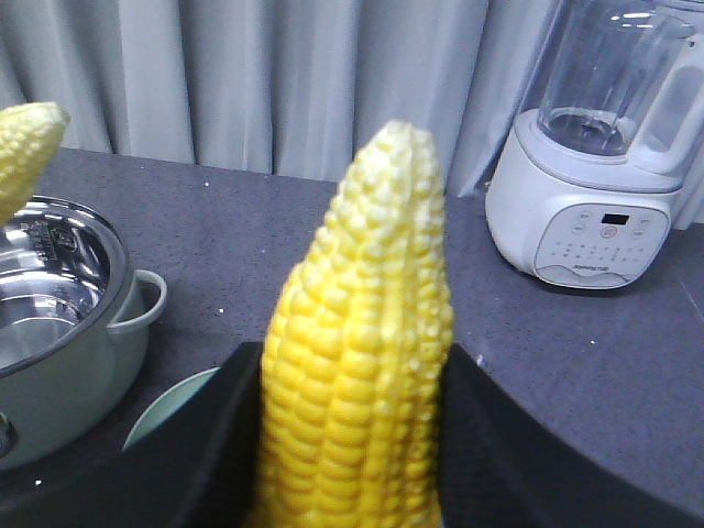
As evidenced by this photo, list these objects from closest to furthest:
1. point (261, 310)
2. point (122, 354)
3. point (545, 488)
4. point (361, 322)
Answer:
point (545, 488) < point (361, 322) < point (122, 354) < point (261, 310)

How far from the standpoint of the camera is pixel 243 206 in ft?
2.640

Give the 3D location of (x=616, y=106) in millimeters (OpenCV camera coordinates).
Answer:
(359, -190, 745)

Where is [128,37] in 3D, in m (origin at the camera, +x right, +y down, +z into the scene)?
(-0.315, -0.293, 0.773)

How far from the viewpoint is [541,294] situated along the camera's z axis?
0.725 metres

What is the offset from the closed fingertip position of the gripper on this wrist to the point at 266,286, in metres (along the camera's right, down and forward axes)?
(-0.107, 0.021, 0.563)

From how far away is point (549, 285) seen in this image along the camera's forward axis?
74.0 cm

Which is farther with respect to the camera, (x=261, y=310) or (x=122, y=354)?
(x=261, y=310)

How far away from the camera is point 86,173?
2.678 ft

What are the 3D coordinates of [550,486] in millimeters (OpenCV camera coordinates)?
(24, 29, 65)

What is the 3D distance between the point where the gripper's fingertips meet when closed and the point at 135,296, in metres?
0.447

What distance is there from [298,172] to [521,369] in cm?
47.8

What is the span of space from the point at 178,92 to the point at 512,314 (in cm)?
57.6

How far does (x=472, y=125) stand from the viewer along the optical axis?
0.847 meters

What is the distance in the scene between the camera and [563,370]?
2.063 feet

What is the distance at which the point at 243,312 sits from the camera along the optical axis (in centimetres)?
64.5

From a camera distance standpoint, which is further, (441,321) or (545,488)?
(441,321)

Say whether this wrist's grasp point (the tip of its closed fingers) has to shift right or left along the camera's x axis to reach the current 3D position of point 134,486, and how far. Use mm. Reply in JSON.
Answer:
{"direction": "left", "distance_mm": 26}

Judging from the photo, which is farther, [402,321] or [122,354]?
[122,354]

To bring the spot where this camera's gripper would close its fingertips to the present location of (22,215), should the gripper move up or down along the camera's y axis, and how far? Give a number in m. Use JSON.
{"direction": "up", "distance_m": 0.060}

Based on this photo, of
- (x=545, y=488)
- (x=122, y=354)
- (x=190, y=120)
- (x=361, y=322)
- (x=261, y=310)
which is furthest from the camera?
(x=190, y=120)

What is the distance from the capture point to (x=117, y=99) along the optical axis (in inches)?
33.68

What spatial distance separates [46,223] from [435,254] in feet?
1.844

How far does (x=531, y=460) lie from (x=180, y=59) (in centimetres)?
82.1

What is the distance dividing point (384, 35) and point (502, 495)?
2.552ft

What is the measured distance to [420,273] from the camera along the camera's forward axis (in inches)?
3.78

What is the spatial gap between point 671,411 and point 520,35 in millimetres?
507
